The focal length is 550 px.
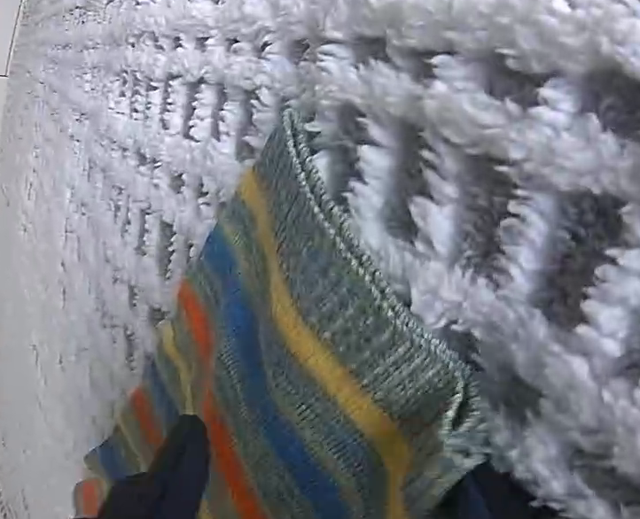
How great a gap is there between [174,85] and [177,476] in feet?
0.58

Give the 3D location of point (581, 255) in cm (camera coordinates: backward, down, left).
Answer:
(-7.8, -0.1, -4.0)

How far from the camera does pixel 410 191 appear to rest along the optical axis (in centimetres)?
11.1

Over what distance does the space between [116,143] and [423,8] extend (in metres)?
0.24

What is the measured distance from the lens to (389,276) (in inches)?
4.59

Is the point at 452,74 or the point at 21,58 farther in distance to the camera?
the point at 21,58

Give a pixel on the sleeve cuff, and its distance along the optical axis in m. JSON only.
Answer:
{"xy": [354, 336], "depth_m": 0.120}

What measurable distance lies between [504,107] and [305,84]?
2.70 inches

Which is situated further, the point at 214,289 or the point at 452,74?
the point at 214,289

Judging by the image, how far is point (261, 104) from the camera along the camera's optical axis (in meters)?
0.16

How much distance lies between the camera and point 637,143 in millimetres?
69

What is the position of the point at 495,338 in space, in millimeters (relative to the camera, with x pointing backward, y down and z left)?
(-93, 14, -31)

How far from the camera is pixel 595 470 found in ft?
0.24

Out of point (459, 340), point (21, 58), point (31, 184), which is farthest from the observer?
point (21, 58)

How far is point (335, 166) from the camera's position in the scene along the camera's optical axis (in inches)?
5.22

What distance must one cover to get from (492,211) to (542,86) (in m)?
0.02

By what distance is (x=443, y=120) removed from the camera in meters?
0.10

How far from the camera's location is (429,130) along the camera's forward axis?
0.348 feet
